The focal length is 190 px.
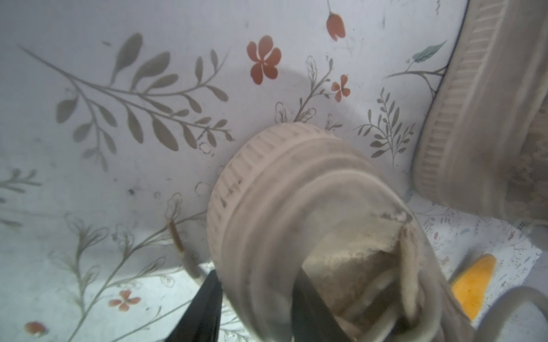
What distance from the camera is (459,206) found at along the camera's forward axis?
0.119 metres

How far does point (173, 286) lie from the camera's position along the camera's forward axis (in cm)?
9.6

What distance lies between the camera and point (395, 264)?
96 mm

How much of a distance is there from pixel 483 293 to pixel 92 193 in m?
0.410

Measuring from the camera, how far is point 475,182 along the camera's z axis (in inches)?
4.38

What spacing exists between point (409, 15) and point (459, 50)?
1.75 inches

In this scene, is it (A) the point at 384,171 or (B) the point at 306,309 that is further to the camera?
(A) the point at 384,171

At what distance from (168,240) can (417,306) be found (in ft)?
0.377

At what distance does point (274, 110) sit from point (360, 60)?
0.051 m

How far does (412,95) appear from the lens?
4.49 inches

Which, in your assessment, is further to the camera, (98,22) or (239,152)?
(239,152)

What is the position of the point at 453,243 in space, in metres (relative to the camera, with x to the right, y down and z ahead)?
(0.205, 0.074, 0.203)

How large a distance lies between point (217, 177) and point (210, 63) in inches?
1.70

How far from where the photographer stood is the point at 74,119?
63 millimetres

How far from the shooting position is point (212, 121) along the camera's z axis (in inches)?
3.09

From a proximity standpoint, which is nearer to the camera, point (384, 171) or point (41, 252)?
point (41, 252)

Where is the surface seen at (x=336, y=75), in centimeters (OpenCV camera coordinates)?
(3.7, -4.3, 9.4)

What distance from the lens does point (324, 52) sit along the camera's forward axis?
8.7cm

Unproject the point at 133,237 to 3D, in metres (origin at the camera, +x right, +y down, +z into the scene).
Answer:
(-0.054, 0.027, 0.082)

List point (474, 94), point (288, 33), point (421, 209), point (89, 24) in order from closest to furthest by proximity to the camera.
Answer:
point (89, 24) < point (288, 33) < point (474, 94) < point (421, 209)

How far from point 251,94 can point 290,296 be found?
80 mm

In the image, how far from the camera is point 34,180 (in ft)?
0.210

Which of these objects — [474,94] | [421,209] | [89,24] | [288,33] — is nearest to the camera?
[89,24]
